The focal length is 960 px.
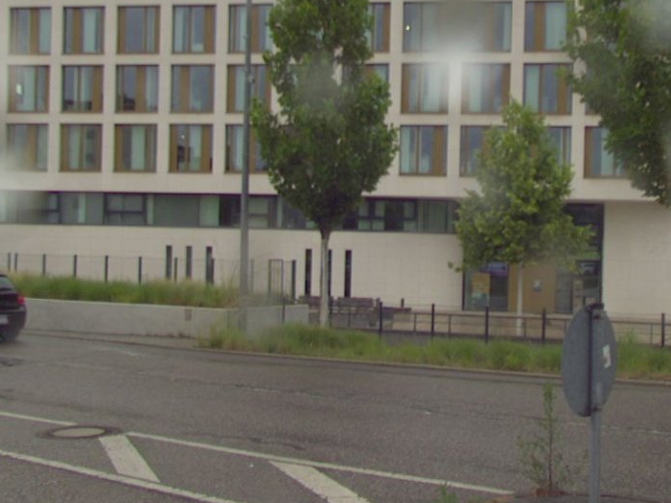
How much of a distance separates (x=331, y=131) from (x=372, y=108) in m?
1.16

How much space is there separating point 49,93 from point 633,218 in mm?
33291

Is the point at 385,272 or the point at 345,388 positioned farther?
the point at 385,272

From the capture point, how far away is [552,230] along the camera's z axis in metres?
27.5

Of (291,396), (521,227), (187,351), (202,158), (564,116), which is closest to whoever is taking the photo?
(291,396)

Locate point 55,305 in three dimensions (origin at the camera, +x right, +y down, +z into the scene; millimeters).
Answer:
(-6254, 1176, 21493)

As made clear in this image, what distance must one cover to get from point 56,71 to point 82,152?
476cm

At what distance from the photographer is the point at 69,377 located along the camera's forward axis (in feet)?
44.0

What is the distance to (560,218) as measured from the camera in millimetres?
28915

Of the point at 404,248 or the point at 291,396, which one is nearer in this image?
the point at 291,396

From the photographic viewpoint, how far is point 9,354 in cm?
1715

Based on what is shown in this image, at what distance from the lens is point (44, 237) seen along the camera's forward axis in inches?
2159

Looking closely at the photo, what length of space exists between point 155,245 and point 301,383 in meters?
42.3

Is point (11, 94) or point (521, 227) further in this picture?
point (11, 94)

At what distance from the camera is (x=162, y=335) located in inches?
786

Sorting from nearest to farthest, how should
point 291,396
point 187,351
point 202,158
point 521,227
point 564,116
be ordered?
1. point 291,396
2. point 187,351
3. point 521,227
4. point 564,116
5. point 202,158

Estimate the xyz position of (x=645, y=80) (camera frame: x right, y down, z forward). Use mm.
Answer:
(4614, -2472, 14127)

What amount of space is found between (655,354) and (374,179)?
6.38m

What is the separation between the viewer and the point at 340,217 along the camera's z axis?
60.8ft

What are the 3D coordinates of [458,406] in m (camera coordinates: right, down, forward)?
(1.37, 1.67, 10.58)

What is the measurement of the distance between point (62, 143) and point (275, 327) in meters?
39.9

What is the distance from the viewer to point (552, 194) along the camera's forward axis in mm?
28032

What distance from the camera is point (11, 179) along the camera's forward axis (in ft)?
181
